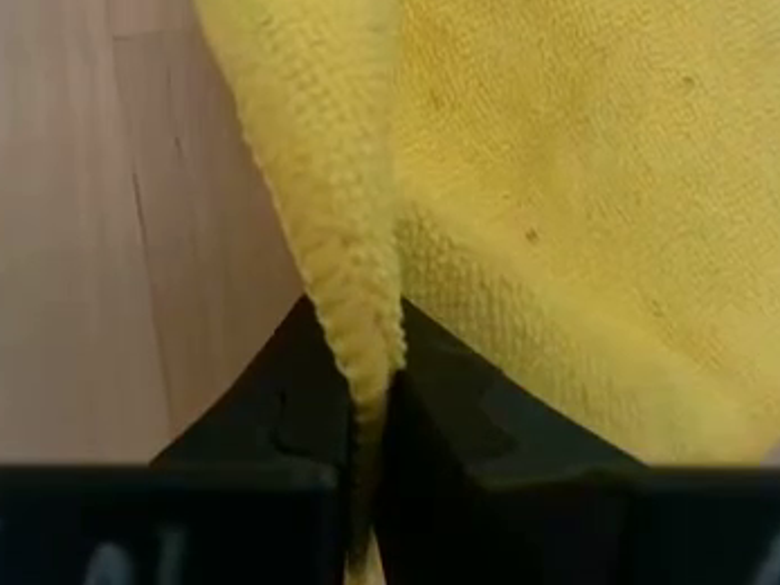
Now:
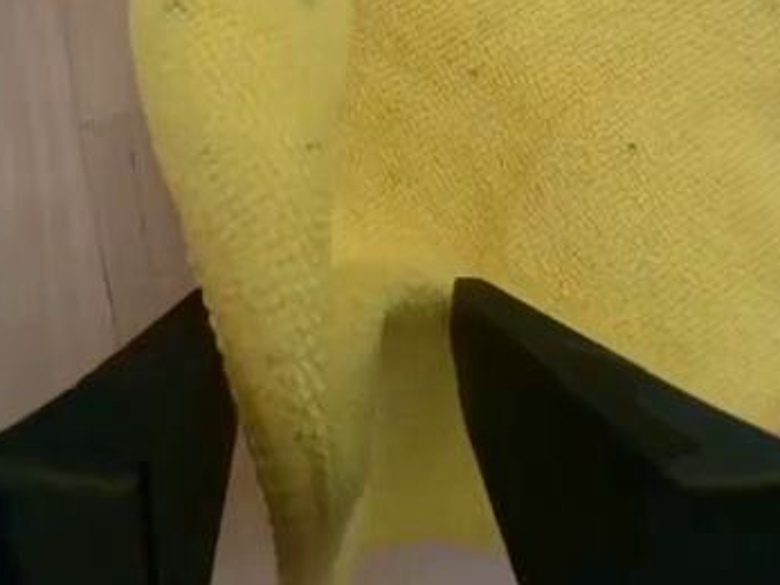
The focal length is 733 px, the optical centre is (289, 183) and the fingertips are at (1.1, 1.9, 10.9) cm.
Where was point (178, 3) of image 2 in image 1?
out of view
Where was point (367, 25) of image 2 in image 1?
out of view
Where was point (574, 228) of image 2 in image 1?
[622, 162]
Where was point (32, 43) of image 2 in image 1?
out of view
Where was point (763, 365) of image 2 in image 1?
out of view
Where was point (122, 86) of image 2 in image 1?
[157, 1]
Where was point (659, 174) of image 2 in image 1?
[716, 110]
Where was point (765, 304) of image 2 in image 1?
out of view
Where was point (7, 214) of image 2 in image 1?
[39, 131]
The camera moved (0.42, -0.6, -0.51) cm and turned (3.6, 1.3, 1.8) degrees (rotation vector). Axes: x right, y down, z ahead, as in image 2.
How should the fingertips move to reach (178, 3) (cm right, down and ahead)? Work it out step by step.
Match in image 1: out of view, so can't triangulate
Depth by eye: about 10.7 cm
Right of the camera = (x - centre x) * depth / focal length = (178 - 289) * 10.7 / 733 = -1.6 cm
Down from the camera = (y - centre y) * depth / focal length = (3 - 183) * 10.7 / 733 = -2.6 cm
Offset = (right, down, depth) - fingertips = (-1.6, -2.6, 10.7) - (1.1, 1.9, 10.9) = (-2.7, -4.5, -0.2) cm
Between the fingers? no
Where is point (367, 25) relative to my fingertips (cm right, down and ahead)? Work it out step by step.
Match in image 1: out of view, so can't triangulate
Depth by eye: about 15.4 cm
Right of the camera = (x - centre x) * depth / focal length = (367 - 289) * 15.4 / 733 = 1.6 cm
Down from the camera = (y - centre y) * depth / focal length = (25 - 183) * 15.4 / 733 = -3.3 cm
Offset = (right, down, depth) - fingertips = (1.6, -3.3, 15.4) - (1.1, 1.9, 10.9) = (0.5, -5.2, 4.5) cm
Between the fingers? no
